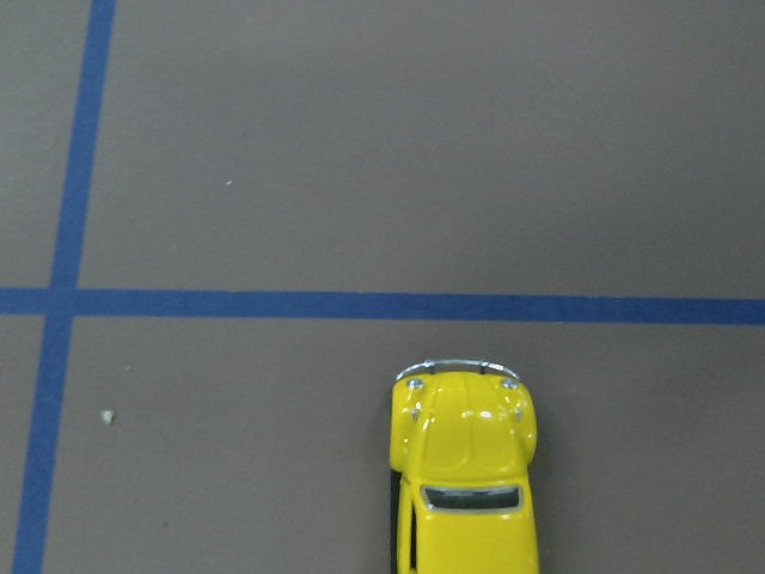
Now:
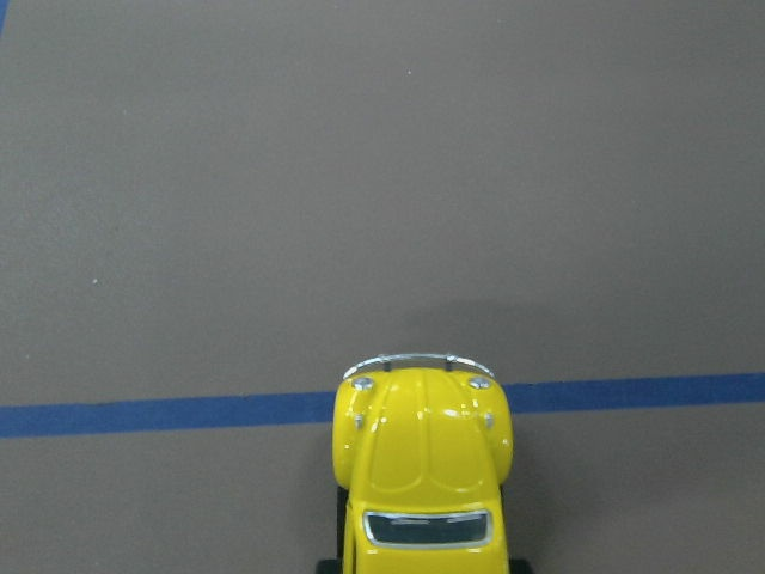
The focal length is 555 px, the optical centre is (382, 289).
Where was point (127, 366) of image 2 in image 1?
[261, 261]
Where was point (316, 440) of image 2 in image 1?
[422, 336]
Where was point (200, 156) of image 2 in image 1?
[321, 69]
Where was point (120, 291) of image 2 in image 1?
[252, 194]
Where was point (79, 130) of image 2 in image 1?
[208, 38]
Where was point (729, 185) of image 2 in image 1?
out of view
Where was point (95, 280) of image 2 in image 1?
[229, 182]
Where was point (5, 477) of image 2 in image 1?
[162, 347]
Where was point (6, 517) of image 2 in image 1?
[165, 379]
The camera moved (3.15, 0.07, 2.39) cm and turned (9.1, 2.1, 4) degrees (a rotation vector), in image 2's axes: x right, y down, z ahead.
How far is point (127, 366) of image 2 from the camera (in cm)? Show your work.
Match in image 1: (261, 261)
Lens distortion: small
With the camera's turn undone = (261, 261) rotated by (-9.1, -2.1, -4) degrees = (240, 359)
Shift in x = 240 − 127 = 113 px
Pixels from centre = 240 − 382 = -142 px
Depth = (focal length × move right − pixels from centre × move ahead) ÷ shift = (555 × 3.15 − (-142) × 2.39) ÷ 113 = (1748.25 − (-339.38)) ÷ 113 = 2087.63 ÷ 113 = 18.5 cm
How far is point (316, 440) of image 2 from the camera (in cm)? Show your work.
Match in image 1: (422, 336)
Lens distortion: small
With the camera's turn undone = (422, 336) rotated by (-9.1, -2.1, -4) degrees = (409, 424)
Shift in x = 409 − 316 = 93 px
Pixels from centre = 409 − 382 = 27 px
Depth = (focal length × move right − pixels from centre × move ahead) ÷ shift = (555 × 3.15 − 27 × 2.39) ÷ 93 = (1748.25 − 64.53) ÷ 93 = 1683.72 ÷ 93 = 18.1 cm
